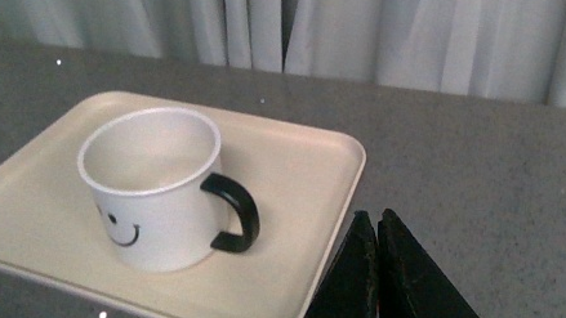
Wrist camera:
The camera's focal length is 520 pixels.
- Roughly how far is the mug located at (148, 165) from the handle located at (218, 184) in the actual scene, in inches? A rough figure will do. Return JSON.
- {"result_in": 4}
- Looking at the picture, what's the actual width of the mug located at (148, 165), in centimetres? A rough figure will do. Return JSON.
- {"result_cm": 8}
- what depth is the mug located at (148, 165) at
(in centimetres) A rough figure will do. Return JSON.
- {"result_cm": 39}
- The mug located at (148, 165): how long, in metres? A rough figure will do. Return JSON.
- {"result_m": 0.12}
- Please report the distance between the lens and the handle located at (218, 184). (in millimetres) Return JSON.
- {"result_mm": 332}
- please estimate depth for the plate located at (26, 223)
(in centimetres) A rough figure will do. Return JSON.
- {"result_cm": 41}
